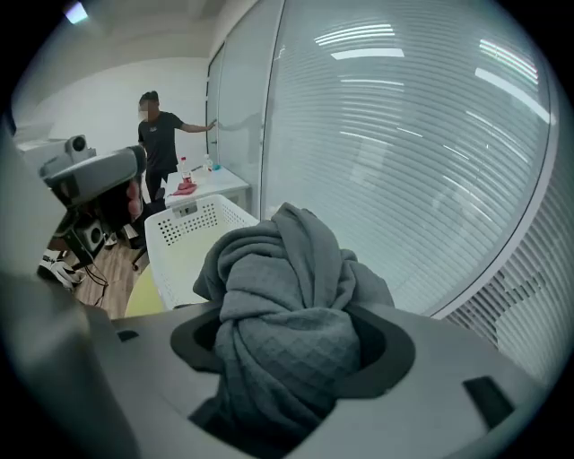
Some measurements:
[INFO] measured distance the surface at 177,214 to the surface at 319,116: 23.9 inches
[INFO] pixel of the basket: 194,224
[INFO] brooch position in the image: not visible
